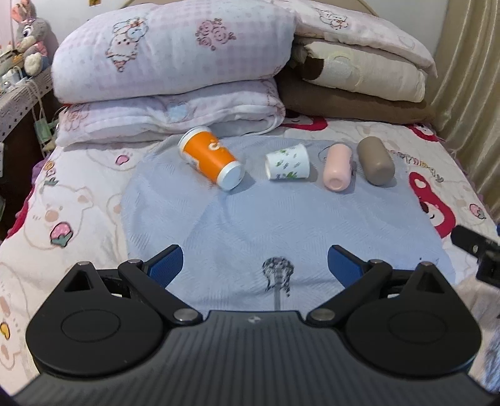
**Question:** If the orange cup near (200, 148) and the pink cup near (337, 172) were packed in a box in reverse order from how the photo shows them, which side would the orange cup near (200, 148) be on, left or right?
Options: left | right
**Answer:** right

**Question:** If the orange cup near (200, 148) tows the pink cup near (337, 172) behind it, which way is the pair heading in the image, left or right?
Options: right | left
**Answer:** left

